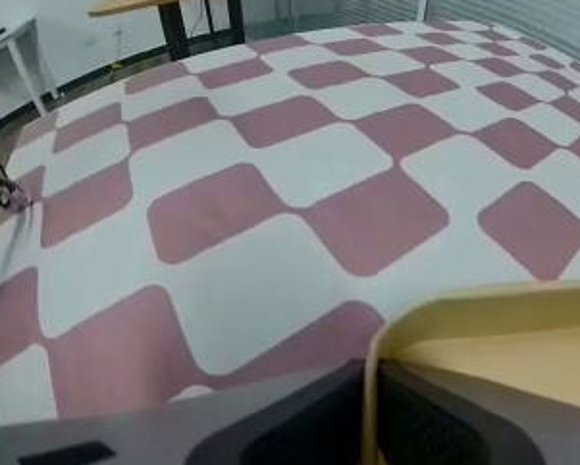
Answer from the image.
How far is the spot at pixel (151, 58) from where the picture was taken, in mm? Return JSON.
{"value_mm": 2481}

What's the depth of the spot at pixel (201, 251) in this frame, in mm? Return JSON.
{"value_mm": 173}

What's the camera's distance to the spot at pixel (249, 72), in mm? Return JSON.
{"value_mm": 325}

